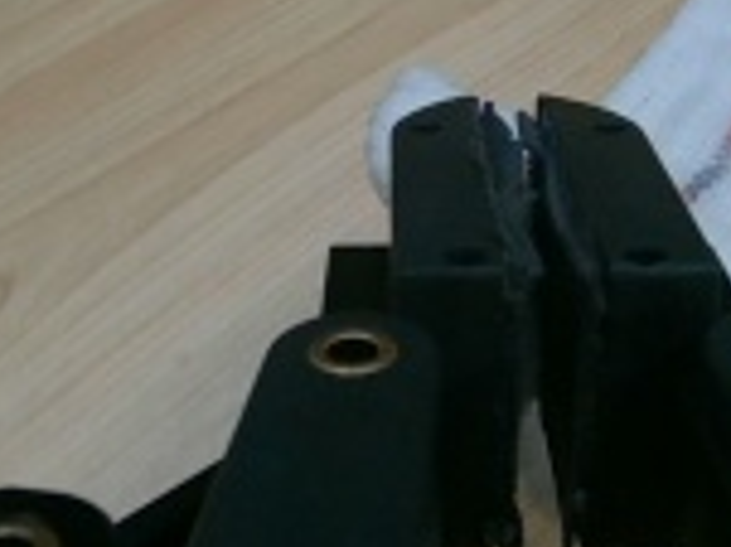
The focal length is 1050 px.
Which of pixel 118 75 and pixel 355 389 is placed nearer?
pixel 355 389

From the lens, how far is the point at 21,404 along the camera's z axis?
0.580ft

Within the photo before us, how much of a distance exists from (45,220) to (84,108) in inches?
1.09

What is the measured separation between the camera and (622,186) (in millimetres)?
89

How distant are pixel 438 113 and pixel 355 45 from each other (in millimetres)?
122

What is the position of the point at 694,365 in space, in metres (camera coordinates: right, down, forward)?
(0.024, 0.007, 0.076)

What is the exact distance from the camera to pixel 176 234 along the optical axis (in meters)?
0.195

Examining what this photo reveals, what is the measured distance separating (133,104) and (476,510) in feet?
0.490

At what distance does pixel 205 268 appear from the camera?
19.1 centimetres

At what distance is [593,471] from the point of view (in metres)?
0.082

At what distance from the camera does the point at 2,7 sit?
0.229 meters

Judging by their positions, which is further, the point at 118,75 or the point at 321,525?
the point at 118,75

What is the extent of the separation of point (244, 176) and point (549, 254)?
12.0cm

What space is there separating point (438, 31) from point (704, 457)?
0.161 m

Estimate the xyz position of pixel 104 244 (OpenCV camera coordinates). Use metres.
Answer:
(-0.047, -0.005, 0.194)

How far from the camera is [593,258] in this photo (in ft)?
0.267

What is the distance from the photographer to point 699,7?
226 mm

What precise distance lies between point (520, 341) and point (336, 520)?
2.7 centimetres

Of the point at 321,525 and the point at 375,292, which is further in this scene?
the point at 375,292

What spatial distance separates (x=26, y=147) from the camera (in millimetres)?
207

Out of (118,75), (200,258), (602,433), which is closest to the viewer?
(602,433)

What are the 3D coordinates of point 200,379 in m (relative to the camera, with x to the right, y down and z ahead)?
(-0.027, 0.018, 0.178)

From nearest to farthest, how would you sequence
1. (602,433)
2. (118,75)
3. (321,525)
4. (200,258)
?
1. (321,525)
2. (602,433)
3. (200,258)
4. (118,75)
